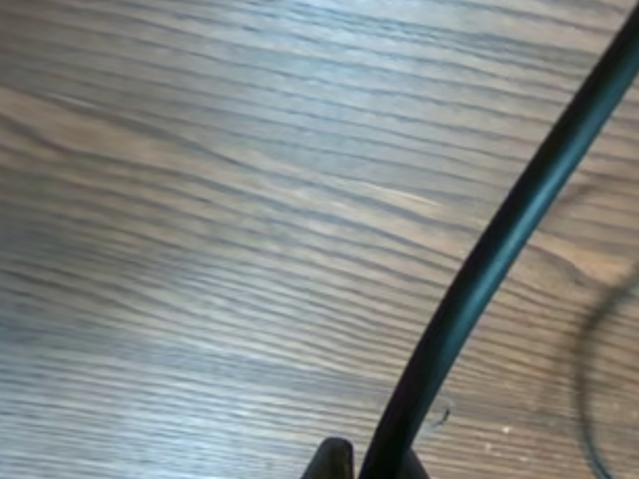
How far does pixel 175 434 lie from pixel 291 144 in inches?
4.46

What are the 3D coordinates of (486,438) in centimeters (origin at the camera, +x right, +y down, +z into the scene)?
(7.1, 8.4, 28.1)

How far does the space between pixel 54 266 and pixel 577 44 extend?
0.19 metres

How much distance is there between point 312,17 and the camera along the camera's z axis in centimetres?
21.3

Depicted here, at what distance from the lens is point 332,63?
8.60 inches

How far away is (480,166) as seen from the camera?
24.0cm

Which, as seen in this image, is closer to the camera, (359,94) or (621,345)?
(359,94)

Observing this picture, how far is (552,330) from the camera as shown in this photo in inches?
10.63

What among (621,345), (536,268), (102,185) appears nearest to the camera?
(102,185)

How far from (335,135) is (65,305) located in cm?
10.4

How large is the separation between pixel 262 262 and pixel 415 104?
75 millimetres

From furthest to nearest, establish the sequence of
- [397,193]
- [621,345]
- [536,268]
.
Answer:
[621,345]
[536,268]
[397,193]

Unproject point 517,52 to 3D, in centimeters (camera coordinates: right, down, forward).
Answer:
(6.9, -6.5, 23.0)

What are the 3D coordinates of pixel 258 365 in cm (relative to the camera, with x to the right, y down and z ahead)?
(-2.1, 4.6, 24.7)

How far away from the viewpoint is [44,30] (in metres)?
0.20

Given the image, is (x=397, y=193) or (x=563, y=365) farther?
(x=563, y=365)

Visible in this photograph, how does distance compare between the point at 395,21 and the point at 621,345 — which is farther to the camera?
the point at 621,345

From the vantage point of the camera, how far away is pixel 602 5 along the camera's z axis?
0.754 ft

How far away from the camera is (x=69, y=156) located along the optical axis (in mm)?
212

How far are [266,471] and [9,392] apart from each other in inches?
3.78

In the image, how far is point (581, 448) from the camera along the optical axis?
29.4cm

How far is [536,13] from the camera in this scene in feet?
0.74

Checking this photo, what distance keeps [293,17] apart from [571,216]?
0.13 m
